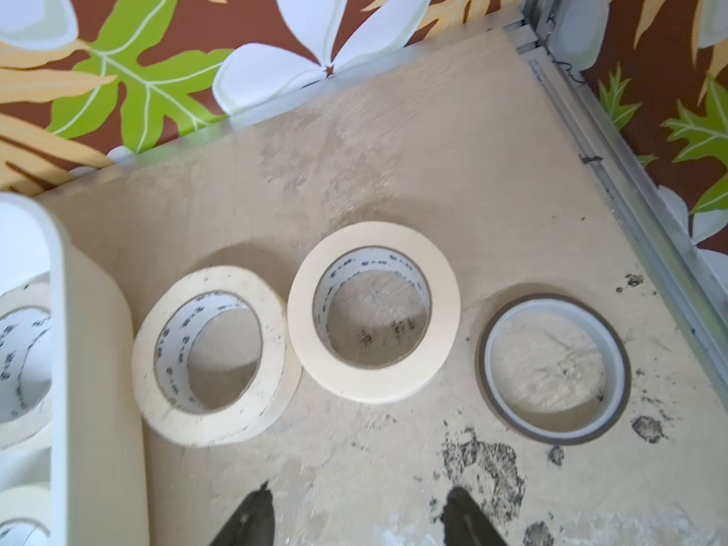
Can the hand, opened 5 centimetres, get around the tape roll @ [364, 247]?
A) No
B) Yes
A
